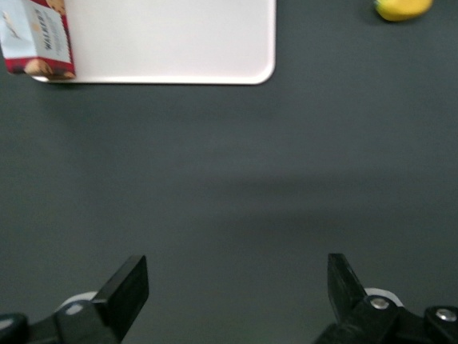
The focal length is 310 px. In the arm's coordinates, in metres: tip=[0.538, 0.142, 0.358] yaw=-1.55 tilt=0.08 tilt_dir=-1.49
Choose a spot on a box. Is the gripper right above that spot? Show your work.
Box: at (33, 20)
Where the gripper would land: (231, 154)
Gap right in the picture ≈ -0.246 m
Gap up in the picture ≈ 0.188 m
Picture right, in the arm's axes = (cos(yaw), sin(yaw)) = (cos(-1.55), sin(-1.55)) = (0.021, -1.000)
Picture up, in the arm's axes = (-sin(yaw), cos(yaw)) = (1.000, 0.021)
Move = gap right × picture right + gap up × picture up = -0.246 × (0.021, -1.000) + 0.188 × (1.000, 0.021) = (0.183, 0.250) m
Target = tip + move = (0.538, 0.142) + (0.183, 0.250) = (0.721, 0.392) m
Length of the move = √(0.183² + 0.250²) = 0.310 m
Lined up (within 0.02 m)? 0.310 ≥ 0.02, so no
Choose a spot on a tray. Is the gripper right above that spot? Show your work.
Tray: at (177, 20)
Where the gripper would land: (231, 154)
Gap right in the picture ≈ -0.076 m
Gap up in the picture ≈ 0.206 m
Picture right, in the arm's axes = (cos(yaw), sin(yaw)) = (cos(-1.55), sin(-1.55)) = (0.021, -1.000)
Picture up, in the arm's axes = (-sin(yaw), cos(yaw)) = (1.000, 0.021)
Move = gap right × picture right + gap up × picture up = -0.076 × (0.021, -1.000) + 0.206 × (1.000, 0.021) = (0.204, 0.080) m
Target = tip + move = (0.538, 0.142) + (0.204, 0.080) = (0.742, 0.222) m
Length of the move = √(0.204² + 0.080²) = 0.219 m
Lined up (within 0.02 m)? 0.219 ≥ 0.02, so no
